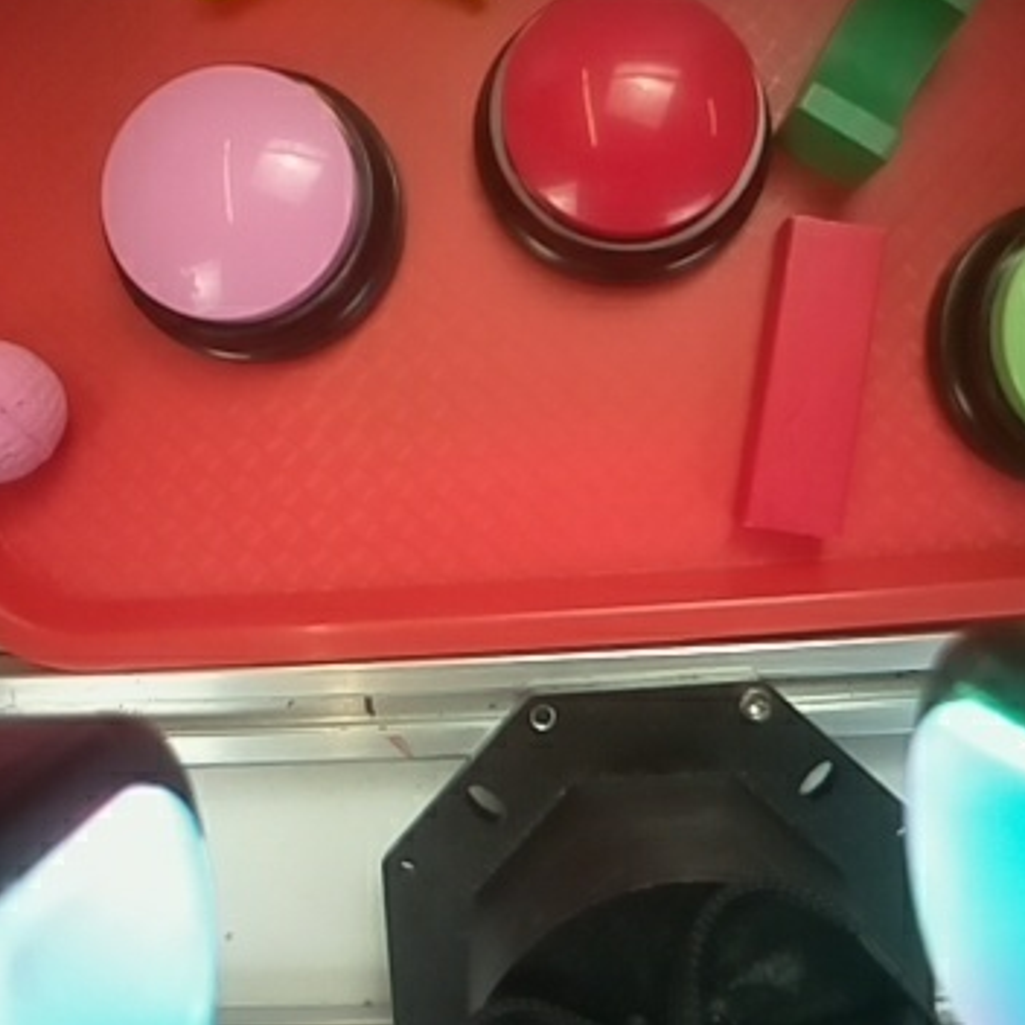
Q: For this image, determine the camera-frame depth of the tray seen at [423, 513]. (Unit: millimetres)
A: Around 290 millimetres.
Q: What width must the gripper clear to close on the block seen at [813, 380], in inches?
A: 1.2 inches, roughly.
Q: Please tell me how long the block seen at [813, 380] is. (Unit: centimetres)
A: 9.3 centimetres or so.
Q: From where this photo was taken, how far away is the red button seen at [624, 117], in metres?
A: 0.258 metres or so.
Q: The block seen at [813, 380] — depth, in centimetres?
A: I'd estimate 28.0 centimetres.
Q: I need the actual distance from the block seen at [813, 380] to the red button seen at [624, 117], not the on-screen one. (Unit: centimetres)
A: It's about 9.2 centimetres.
